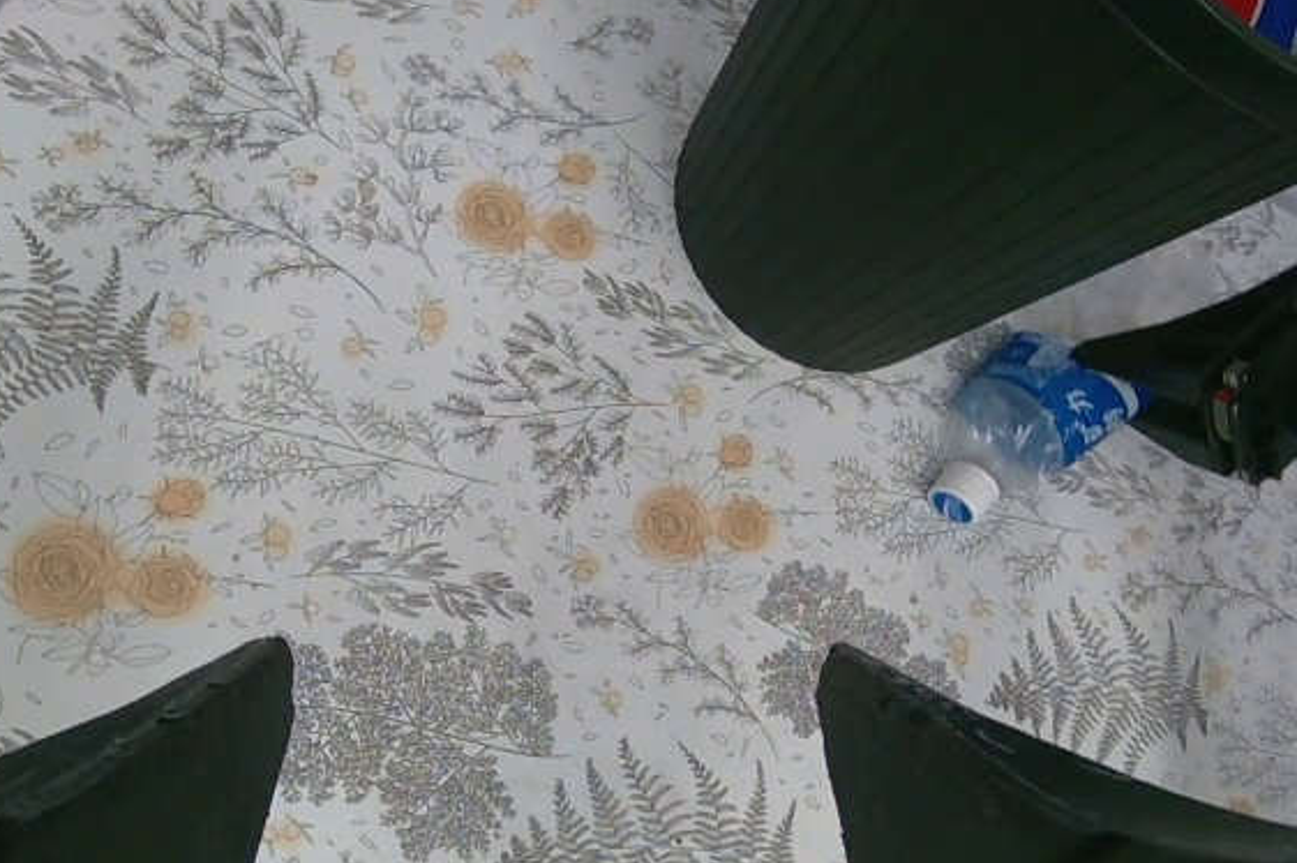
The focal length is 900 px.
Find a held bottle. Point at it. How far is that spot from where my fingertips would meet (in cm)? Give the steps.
Where the fingertips would meet: pixel (550, 660), depth ≈ 14.9 cm
Held bottle: pixel (1032, 421), depth ≈ 48.5 cm
Forward = object depth − fingertip depth = 48.5 − 14.9 = 33.6 cm
Right of the fingertips ≈ 25.8 cm
Down from the fingertips ≈ -8.6 cm
Total distance = √(forward² + right² + down²) = √(33.6² + 25.8² + (-8.6)²) = 43.2 cm
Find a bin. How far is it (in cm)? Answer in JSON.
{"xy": [951, 167], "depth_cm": 31.7}
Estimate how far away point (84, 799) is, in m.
0.086
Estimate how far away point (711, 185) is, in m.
0.443
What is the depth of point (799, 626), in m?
0.469
